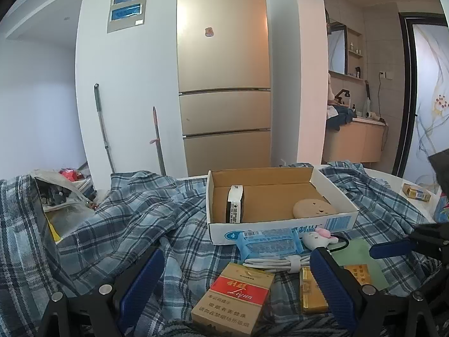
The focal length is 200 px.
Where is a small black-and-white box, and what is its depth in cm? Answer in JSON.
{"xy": [235, 203], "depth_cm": 25.6}
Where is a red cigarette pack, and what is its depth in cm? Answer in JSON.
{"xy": [234, 301], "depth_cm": 16.1}
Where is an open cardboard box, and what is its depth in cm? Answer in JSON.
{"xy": [333, 187], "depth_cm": 35.0}
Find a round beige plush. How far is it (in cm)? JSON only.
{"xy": [314, 209], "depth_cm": 32.1}
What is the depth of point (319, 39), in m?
0.954
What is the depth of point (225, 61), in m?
0.882
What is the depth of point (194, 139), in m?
1.046
